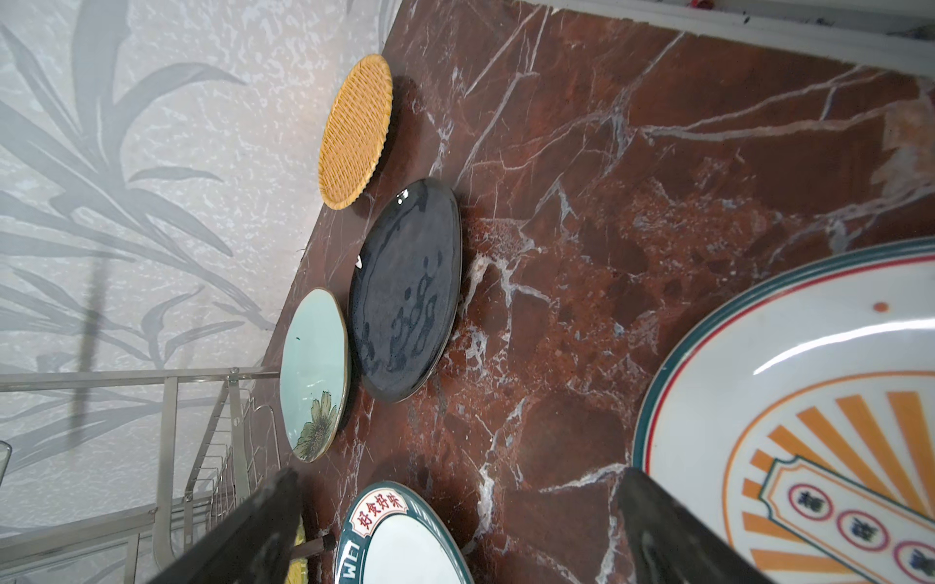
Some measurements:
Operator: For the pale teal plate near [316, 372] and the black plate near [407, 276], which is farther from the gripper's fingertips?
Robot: pale teal plate
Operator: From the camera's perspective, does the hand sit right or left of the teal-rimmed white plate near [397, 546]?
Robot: right
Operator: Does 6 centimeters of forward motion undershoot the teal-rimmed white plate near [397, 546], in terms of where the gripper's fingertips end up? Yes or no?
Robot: Yes.
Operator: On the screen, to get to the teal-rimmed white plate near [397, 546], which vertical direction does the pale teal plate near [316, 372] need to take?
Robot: down
